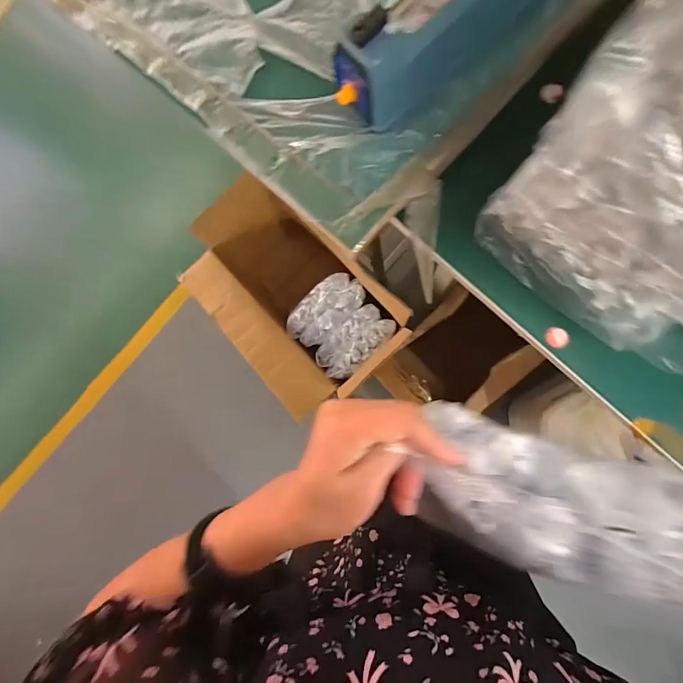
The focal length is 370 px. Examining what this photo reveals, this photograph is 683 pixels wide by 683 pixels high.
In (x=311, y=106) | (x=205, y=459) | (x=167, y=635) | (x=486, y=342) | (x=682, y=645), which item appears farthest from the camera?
(x=205, y=459)

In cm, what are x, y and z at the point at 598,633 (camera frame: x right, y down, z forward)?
(90.3, 102.7, 130.5)

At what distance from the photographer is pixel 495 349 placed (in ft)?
3.13

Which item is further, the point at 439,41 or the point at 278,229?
the point at 278,229

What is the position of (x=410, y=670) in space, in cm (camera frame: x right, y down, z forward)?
(3.9, 18.6, 21.0)

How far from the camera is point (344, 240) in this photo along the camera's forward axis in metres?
0.43

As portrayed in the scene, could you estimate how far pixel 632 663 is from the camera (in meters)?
1.21

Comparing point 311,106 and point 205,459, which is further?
point 205,459

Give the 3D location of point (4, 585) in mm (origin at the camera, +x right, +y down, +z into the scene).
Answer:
(-1477, 1070, 1629)

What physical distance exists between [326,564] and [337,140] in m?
0.51

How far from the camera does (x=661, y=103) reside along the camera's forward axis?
0.765 ft

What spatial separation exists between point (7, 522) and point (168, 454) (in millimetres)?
692

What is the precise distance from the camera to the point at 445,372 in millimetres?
1060

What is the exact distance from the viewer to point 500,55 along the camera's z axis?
1.326 ft

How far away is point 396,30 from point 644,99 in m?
0.23

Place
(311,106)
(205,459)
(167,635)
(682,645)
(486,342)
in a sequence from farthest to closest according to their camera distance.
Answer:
(205,459)
(682,645)
(486,342)
(311,106)
(167,635)

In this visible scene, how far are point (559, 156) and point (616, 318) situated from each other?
208mm

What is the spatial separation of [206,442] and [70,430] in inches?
20.13

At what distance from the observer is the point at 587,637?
1.32 metres

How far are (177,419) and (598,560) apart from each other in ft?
5.10

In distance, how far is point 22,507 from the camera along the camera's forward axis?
1543 millimetres

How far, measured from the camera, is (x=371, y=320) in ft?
3.27

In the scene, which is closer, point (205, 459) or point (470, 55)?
point (470, 55)
